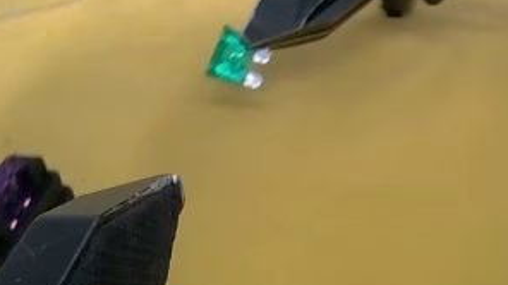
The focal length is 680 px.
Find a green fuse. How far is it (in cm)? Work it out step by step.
Pixel: (230, 57)
Edges: (231, 83), (246, 43)
Span in the image = √((246 - 231)² + (83 - 43)²) = 43 px
Actual span ≈ 1.5 cm
Distance from the camera = focal length × actual span / span in the image = 680 × 1.5 / 43 = 23.7 cm
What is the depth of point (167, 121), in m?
0.244
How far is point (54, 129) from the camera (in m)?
0.241
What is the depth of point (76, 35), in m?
0.292
